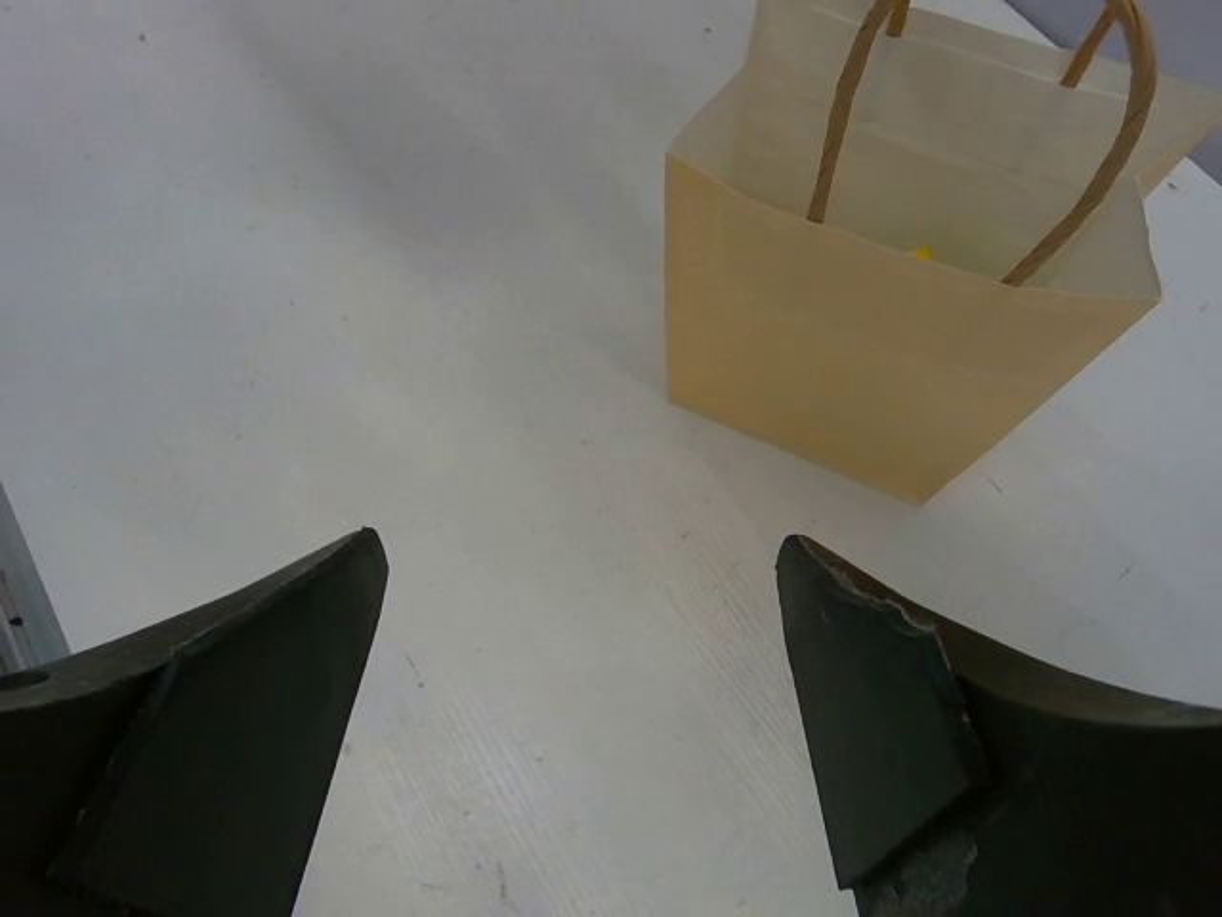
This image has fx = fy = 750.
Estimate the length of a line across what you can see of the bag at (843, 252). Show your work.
Physical span ≈ 15.1 cm
Edge pixels: (667, 252), (1150, 252)
Span in pixels = 1150 - 667 = 483 px
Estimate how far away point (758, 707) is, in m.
0.372
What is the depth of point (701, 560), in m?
0.396
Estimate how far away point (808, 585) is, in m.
0.130
